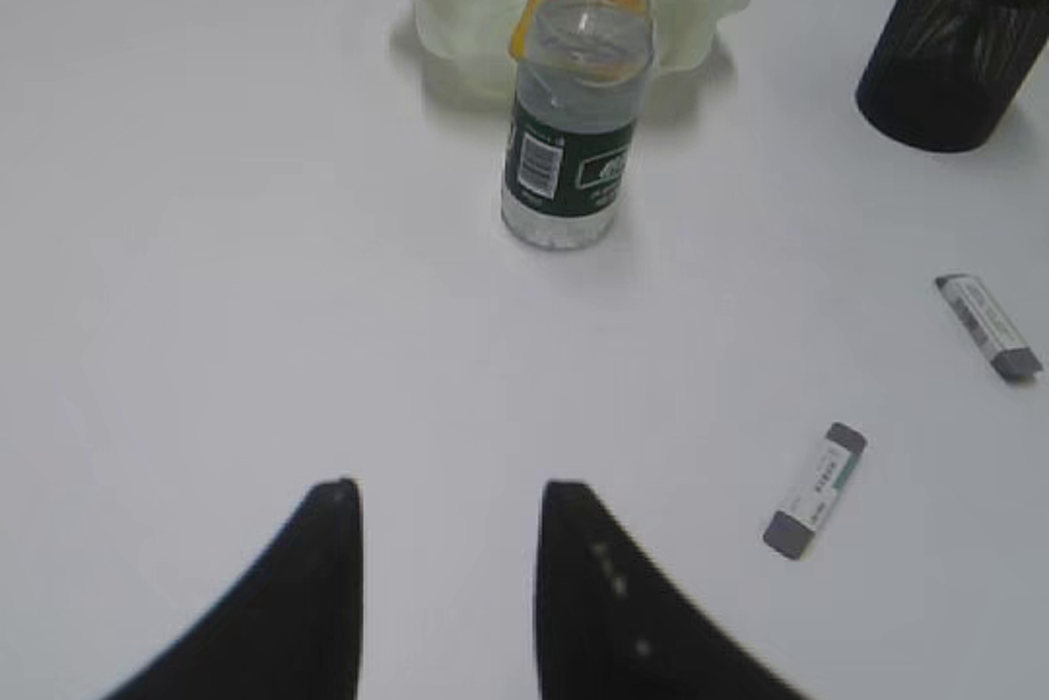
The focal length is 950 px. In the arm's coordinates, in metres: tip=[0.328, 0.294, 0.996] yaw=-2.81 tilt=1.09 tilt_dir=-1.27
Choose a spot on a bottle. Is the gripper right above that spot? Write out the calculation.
Bottle: at (581, 78)
Going straight down, the gripper lands: below the picture
Offset right in the picture ≈ 0.067 m
Offset up in the picture ≈ 0.284 m
Picture right, in the arm's axes = (cos(yaw), sin(yaw)) = (cos(-2.81), sin(-2.81)) = (-0.946, -0.326)
Picture up, in the arm's axes = (-sin(yaw), cos(yaw)) = (0.326, -0.946)
Move = offset right · picture right + offset up · picture up = 0.067 · (-0.946, -0.326) + 0.284 · (0.326, -0.946) = (0.029, -0.291) m
New position = tip + move = (0.328, 0.294) + (0.029, -0.291) = (0.357, 0.003) m
Distance to move = √(0.029² + (-0.291)²) = 0.292 m
Lined up (within 0.02 m)? 0.292 ≥ 0.02, so no
